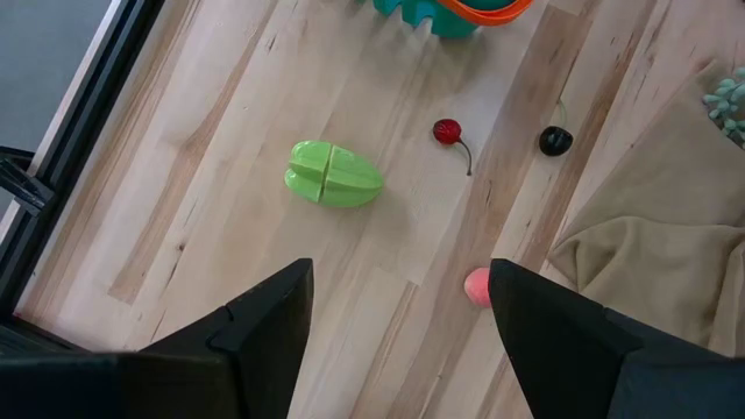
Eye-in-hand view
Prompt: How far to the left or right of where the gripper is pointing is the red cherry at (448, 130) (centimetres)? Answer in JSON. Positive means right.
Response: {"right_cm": 5.1}

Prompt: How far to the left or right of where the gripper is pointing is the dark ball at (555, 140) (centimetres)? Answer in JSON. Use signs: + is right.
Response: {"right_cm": 13.9}

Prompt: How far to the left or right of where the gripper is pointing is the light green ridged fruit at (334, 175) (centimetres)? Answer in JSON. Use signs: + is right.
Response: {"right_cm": -4.2}

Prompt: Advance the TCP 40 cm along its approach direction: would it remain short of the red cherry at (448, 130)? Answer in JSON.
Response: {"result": false}

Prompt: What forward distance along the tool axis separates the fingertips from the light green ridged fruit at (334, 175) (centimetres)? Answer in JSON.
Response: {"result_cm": 18.6}

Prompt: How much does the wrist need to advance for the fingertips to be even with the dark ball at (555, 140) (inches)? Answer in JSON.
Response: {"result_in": 8.5}

